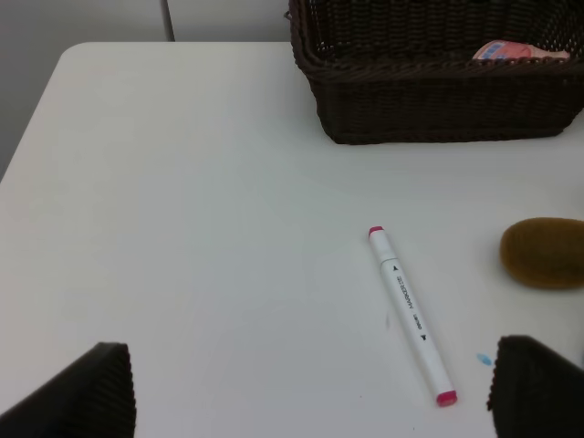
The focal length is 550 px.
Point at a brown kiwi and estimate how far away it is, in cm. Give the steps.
Location: (542, 248)
Endpoints: (542, 218), (542, 287)
Size in pixels = 287 - 218 = 69 px
Real size ~ 5.7 cm
Distance from the camera = focal length * real size / size in pixels = 550 * 5.7 / 69 = 45.4 cm
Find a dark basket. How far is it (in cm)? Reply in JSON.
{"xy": [394, 75], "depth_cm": 46.2}
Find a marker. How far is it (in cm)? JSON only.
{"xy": [414, 326], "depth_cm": 39.9}
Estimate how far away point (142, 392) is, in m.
0.380
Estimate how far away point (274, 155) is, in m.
0.545
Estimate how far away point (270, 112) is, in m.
0.591
